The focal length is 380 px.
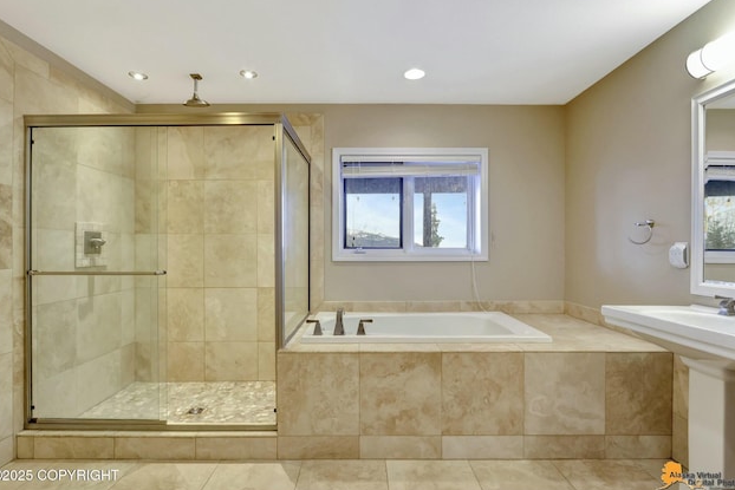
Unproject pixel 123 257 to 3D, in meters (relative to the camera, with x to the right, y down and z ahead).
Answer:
(-1.42, 0.08, 2.19)

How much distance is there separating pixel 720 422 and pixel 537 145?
219 cm

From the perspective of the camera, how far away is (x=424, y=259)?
3033 mm

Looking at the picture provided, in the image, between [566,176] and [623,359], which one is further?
[566,176]

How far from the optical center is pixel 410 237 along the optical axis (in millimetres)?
3108

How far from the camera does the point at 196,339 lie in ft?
9.67

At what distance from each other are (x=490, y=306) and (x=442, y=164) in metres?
1.21

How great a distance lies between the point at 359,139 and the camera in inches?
118

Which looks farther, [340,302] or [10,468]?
[340,302]

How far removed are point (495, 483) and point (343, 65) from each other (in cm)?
244

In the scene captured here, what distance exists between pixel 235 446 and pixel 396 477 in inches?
33.4

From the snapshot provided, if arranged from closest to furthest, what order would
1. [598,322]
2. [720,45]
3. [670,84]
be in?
[720,45] → [670,84] → [598,322]

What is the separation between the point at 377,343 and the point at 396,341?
107 mm

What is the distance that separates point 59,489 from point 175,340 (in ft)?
4.21

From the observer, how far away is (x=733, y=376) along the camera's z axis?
1.36 m

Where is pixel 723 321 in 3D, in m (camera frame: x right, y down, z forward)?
(1.43, 0.31, 1.50)

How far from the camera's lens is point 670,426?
6.37 feet

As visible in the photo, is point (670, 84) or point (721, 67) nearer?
point (721, 67)

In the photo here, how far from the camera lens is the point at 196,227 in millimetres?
2930

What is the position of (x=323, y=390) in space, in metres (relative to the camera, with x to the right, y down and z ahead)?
(-0.23, 0.76, 1.97)

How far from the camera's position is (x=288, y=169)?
2.27 meters

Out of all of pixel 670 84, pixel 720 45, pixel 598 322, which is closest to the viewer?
pixel 720 45

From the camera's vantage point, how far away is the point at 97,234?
2178mm
